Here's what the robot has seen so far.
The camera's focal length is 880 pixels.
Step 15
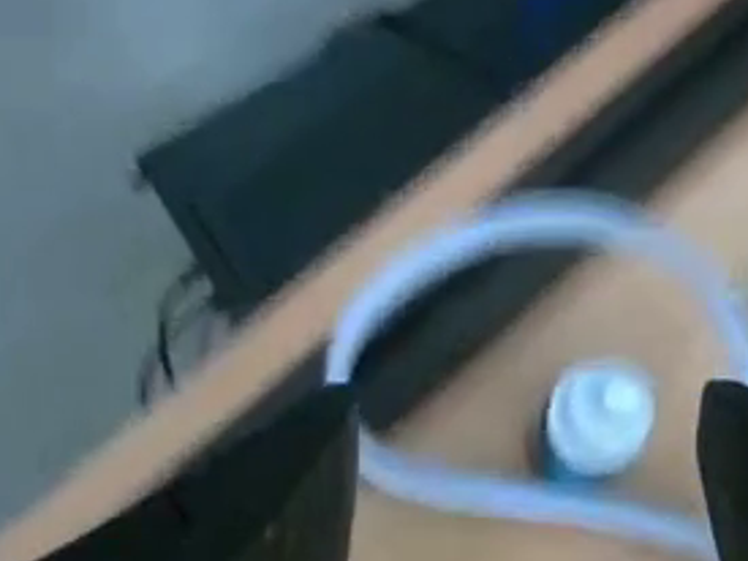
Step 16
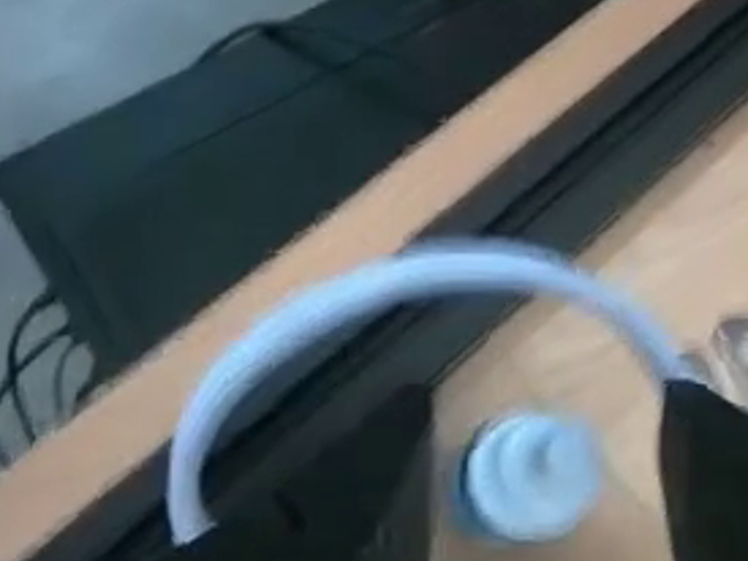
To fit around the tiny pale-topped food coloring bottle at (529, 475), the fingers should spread 2.5 cm.
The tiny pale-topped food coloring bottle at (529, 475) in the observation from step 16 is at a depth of 15.3 cm.
